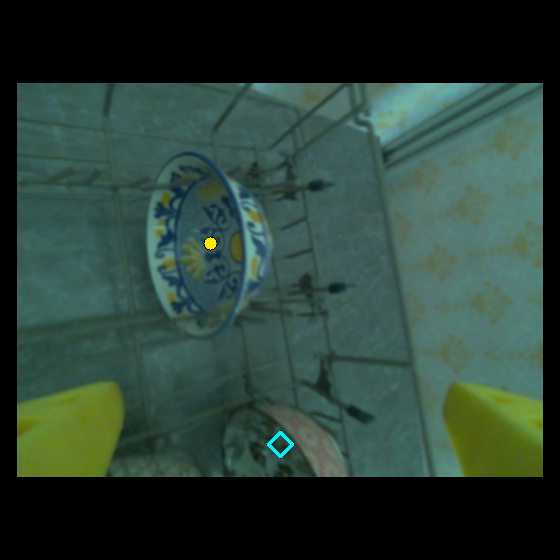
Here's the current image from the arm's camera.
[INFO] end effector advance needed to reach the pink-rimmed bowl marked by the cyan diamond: 11 cm
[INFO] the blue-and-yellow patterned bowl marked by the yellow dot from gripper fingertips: 19 cm
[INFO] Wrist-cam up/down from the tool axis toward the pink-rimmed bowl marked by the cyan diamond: Down
